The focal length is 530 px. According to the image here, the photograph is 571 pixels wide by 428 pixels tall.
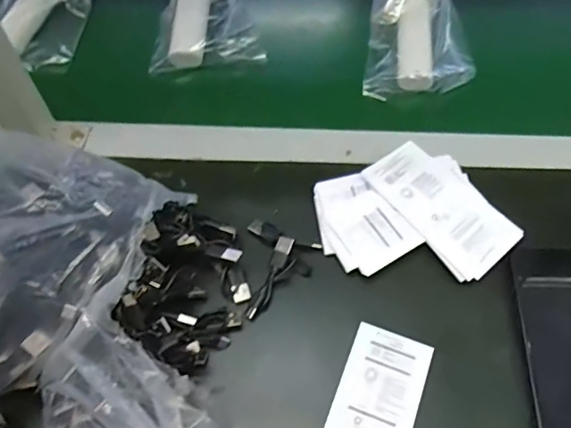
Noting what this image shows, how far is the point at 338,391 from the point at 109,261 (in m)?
0.176

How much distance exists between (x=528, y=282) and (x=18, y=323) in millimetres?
346

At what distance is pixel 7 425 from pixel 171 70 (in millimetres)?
343

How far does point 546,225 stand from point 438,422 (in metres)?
0.178

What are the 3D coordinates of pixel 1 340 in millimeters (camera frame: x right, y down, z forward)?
(-167, 75, 321)

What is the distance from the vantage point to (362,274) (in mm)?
397

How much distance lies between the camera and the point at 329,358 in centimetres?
37.4

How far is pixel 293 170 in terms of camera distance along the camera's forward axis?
0.457 m

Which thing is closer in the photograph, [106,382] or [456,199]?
[106,382]

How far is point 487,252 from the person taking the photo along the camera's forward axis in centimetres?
39.5

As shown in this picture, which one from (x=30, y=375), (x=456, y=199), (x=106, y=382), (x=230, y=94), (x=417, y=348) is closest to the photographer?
(x=106, y=382)

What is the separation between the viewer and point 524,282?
384mm

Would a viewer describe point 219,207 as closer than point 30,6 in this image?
Yes

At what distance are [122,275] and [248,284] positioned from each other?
98mm

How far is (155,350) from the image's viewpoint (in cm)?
34.8

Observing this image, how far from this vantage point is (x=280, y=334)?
383 mm

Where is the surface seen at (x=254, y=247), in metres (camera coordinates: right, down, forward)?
(-0.023, 0.026, 0.412)

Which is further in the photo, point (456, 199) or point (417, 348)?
point (456, 199)

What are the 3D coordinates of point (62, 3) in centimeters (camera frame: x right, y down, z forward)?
(-24.3, -23.1, 59.1)

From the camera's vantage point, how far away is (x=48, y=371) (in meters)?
0.327

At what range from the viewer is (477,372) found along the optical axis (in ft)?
1.186

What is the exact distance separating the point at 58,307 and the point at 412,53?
0.394 m

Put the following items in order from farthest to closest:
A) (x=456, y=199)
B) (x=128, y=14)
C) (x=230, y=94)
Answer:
(x=128, y=14)
(x=230, y=94)
(x=456, y=199)
